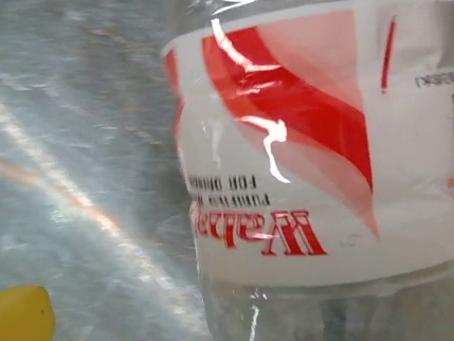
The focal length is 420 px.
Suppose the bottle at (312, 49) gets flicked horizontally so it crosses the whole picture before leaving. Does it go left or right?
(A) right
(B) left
(B)

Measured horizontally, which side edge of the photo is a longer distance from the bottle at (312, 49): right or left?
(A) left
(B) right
(A)

